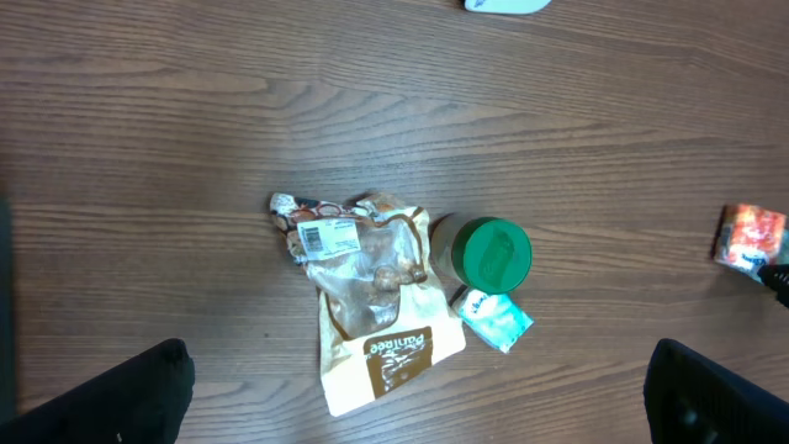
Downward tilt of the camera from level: 75°
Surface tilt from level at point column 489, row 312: 5°
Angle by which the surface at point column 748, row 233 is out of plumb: 79°
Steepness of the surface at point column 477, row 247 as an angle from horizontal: 2°
